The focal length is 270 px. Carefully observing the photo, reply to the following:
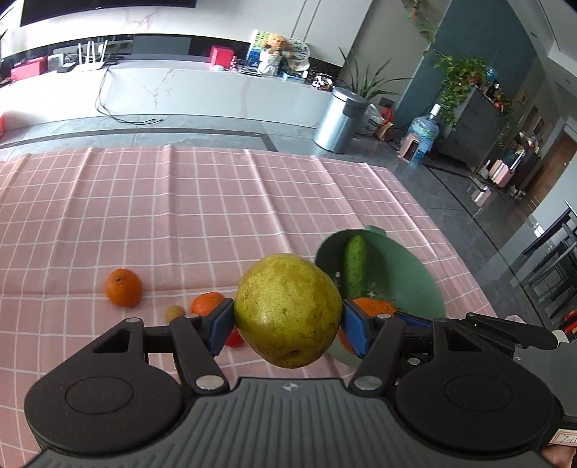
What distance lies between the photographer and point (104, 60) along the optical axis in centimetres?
106.4

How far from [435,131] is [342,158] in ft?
3.857

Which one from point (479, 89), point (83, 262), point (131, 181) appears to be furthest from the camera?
point (479, 89)

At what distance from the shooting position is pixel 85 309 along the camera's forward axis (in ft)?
0.766

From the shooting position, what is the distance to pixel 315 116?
1.779 meters

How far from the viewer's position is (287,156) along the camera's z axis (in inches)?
23.46

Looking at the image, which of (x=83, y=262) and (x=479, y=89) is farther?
(x=479, y=89)

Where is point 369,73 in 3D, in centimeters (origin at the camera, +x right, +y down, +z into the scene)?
(65.1, -136.7, 184.5)

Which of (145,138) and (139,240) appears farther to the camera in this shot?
(145,138)

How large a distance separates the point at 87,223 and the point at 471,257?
6.018ft

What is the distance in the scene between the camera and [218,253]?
1.164ft

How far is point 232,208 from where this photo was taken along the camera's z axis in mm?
423

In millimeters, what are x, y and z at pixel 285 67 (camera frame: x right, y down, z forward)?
(-32, -1169, 1559)

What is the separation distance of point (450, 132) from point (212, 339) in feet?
9.656

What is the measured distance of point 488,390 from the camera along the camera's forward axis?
0.045m

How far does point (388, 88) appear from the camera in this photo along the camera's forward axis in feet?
6.638

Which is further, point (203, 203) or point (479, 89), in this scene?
point (479, 89)

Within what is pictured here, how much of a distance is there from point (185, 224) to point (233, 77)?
1384 millimetres

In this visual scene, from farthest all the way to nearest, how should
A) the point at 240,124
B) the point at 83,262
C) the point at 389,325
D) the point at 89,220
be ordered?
the point at 240,124 > the point at 89,220 > the point at 83,262 > the point at 389,325

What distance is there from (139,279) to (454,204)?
7.412ft

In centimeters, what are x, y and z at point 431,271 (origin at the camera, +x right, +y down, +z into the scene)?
(28.0, 6.3, 48.1)

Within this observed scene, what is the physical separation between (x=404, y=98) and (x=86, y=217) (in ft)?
8.714

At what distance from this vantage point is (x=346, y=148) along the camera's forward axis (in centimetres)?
169.6
